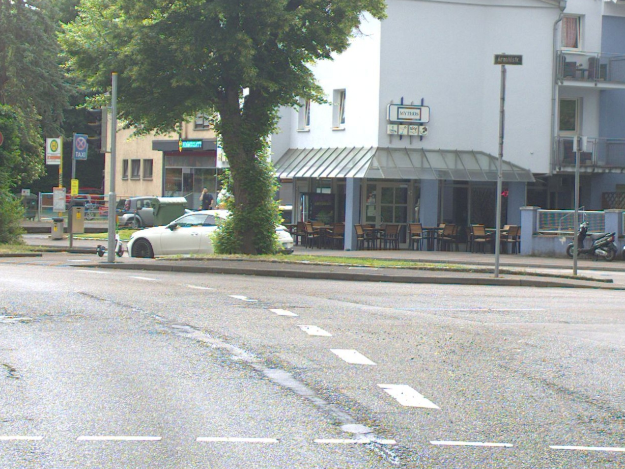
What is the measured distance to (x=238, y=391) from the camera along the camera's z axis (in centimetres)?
1319

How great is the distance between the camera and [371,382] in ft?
46.0

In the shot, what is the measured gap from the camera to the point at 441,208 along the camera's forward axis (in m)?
57.2

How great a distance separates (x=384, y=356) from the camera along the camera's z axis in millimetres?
16314

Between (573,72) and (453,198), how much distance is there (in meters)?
5.91

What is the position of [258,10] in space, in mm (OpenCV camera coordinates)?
(-1148, -4738, 37156)

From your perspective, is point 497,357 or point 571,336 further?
point 571,336

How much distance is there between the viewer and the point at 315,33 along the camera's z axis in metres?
39.5

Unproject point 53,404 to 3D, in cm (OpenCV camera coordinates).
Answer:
(-180, 117, 1220)

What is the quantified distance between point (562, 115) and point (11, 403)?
47273 millimetres

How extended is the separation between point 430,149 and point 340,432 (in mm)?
46272

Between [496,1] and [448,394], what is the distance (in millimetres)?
45467

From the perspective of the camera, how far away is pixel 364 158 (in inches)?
2271

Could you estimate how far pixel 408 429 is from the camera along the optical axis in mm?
11227

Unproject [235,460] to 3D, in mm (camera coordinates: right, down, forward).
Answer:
(-430, 1256, 9791)

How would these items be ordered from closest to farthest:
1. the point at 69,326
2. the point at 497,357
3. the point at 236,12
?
the point at 497,357 < the point at 69,326 < the point at 236,12

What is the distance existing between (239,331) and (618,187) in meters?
43.2

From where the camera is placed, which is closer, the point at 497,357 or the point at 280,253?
the point at 497,357

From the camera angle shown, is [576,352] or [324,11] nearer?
[576,352]

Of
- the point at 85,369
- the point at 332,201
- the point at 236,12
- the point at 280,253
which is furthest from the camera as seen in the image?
the point at 332,201

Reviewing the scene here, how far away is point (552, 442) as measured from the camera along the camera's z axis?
10826 mm

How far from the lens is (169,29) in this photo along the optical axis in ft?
126

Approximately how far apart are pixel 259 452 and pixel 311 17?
27.9 m
